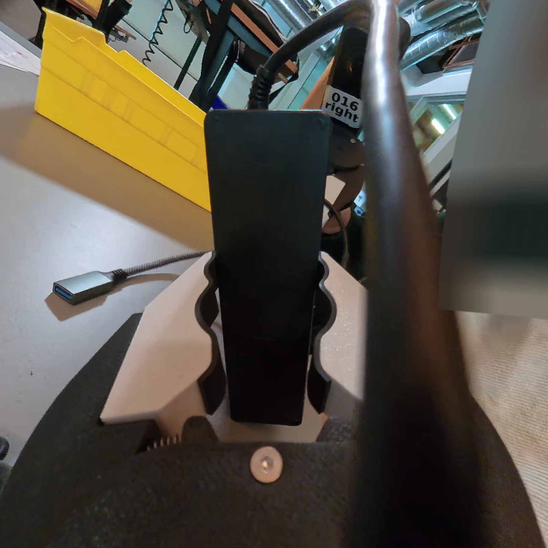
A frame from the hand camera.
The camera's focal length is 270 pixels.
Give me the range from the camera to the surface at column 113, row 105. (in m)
Roughly 0.331 metres.

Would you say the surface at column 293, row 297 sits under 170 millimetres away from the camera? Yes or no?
yes

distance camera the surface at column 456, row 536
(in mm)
Depth: 41 millimetres.

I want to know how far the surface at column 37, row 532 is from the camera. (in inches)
1.7 inches, roughly.

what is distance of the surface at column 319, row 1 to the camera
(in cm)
The camera is 428.8 centimetres from the surface at column 319, row 1.

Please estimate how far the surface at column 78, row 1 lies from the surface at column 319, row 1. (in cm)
About 345.1 centimetres.

